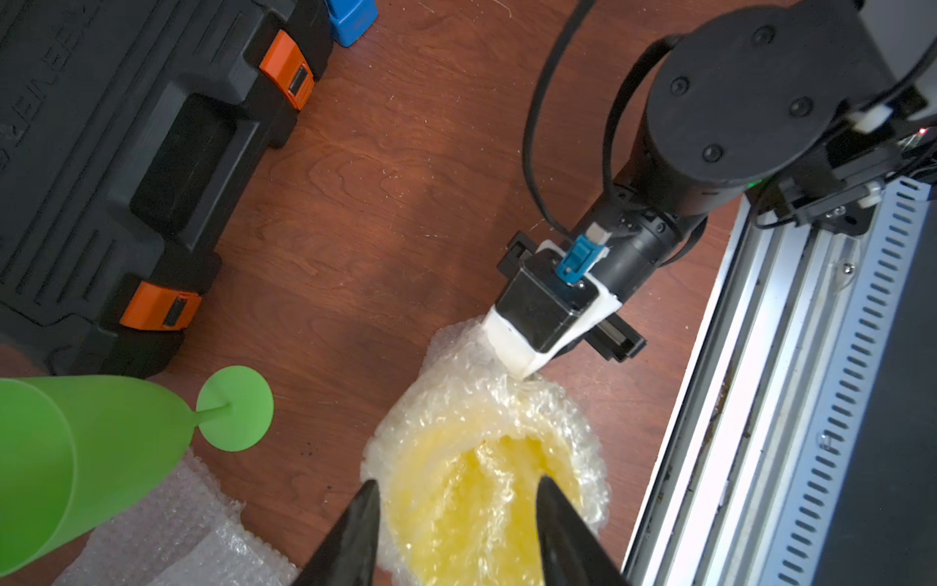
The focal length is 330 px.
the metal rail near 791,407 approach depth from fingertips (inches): 6
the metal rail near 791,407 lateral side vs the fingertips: right
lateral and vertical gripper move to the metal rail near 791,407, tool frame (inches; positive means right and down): [12, 5]
